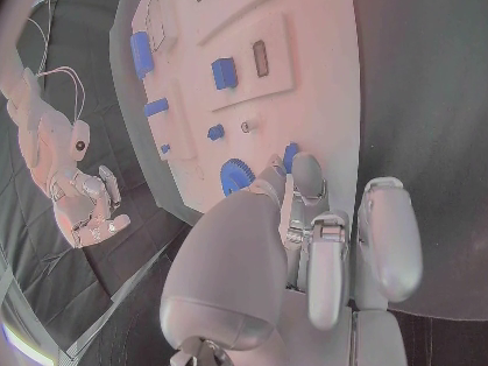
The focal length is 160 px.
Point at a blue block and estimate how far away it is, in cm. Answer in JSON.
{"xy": [224, 68], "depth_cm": 12.2}
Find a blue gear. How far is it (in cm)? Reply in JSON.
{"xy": [237, 175], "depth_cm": 19.2}
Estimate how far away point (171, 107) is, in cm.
20.9
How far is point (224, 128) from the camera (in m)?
0.19
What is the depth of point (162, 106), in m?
0.20
